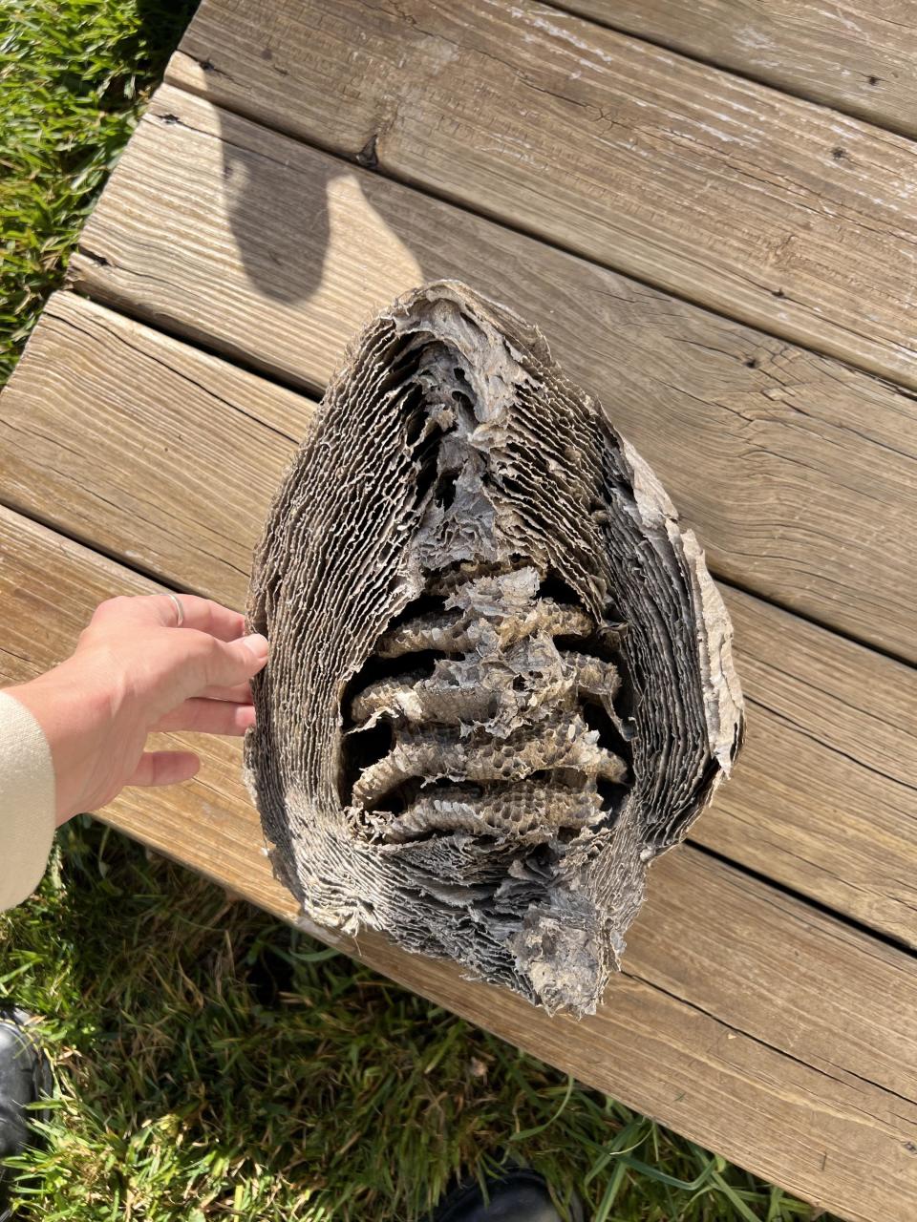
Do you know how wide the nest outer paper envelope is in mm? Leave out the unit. 230
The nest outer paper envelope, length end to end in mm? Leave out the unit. 350
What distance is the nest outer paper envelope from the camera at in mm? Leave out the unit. 646
